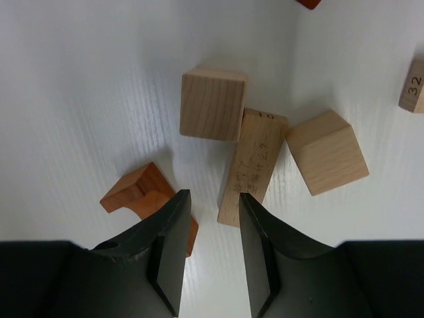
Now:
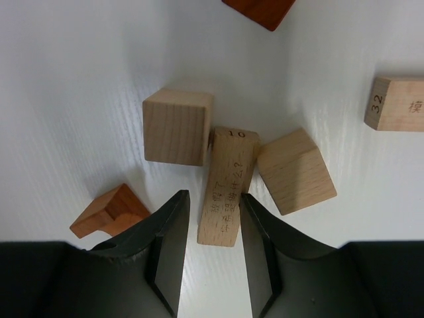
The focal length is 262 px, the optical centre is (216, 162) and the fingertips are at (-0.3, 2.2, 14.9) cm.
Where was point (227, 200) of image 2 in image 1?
[250, 181]
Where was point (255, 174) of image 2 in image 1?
[284, 154]
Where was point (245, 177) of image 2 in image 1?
[270, 159]
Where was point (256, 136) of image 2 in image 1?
[284, 119]
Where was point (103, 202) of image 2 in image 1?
[132, 178]
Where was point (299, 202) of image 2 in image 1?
[330, 182]
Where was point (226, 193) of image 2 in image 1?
[250, 174]
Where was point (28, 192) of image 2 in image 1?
[59, 168]
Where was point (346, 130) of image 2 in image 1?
[379, 113]
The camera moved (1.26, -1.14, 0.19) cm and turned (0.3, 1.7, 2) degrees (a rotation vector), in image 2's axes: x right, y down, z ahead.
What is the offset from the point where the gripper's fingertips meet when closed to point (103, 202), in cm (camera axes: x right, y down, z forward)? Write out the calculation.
In image 1: (132, 178)
Lens distortion: small
Without the rotation = (132, 178) rotated by (-0.3, -1.7, -2) degrees = (124, 183)
Parallax in x = 124 - 103 = 21 px
Pixels from centre = 124 - 216 = -92 px
Depth = (focal length × move right - pixels from centre × move ahead) / parallax = (262 × 1.26 - (-92) × 0.19) / 21 = (330.12 - (-17.48)) / 21 = 347.6 / 21 = 16.6 cm
Right of the camera ≈ -7.3 cm
Down from the camera ≈ 2.6 cm
Offset = (right, down, depth) - fingertips = (-7.3, 2.6, 16.6) - (-0.3, 2.2, 14.9) = (-7.0, 0.4, 1.7) cm
Would the fingertips close on that exact spot? no
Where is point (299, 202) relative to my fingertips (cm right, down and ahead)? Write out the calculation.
In image 1: (330, 182)
Lens distortion: small
Without the rotation = (330, 182) rotated by (-0.3, -1.7, -2) degrees = (322, 179)
Parallax in x = 322 - 299 = 23 px
Pixels from centre = 322 - 216 = 106 px
Depth = (focal length × move right - pixels from centre × move ahead) / parallax = (262 × 1.26 - 106 × 0.19) / 23 = (330.12 - 20.14) / 23 = 309.98 / 23 = 13.5 cm
Right of the camera = (x - centre x) × depth / focal length = (299 - 216) × 13.5 / 262 = 4.3 cm
Down from the camera = (y - centre y) × depth / focal length = (202 - 162) × 13.5 / 262 = 2.1 cm
Offset = (right, down, depth) - fingertips = (4.3, 2.1, 13.5) - (-0.3, 2.2, 14.9) = (4.6, -0.1, -1.4) cm
Would the fingertips close on that exact spot? maybe
